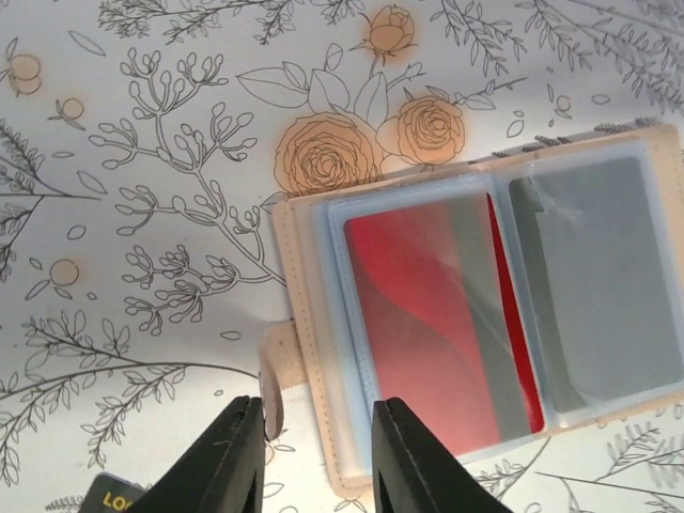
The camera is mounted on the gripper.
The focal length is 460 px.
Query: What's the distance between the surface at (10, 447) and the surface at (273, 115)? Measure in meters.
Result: 0.139 m
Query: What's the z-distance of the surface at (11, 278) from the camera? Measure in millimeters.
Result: 142 mm
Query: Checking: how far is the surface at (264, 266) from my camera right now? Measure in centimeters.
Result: 15.9 cm
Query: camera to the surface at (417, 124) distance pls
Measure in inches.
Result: 6.8 in
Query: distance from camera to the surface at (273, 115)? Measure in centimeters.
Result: 16.2 cm
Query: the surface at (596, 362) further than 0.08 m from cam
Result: yes
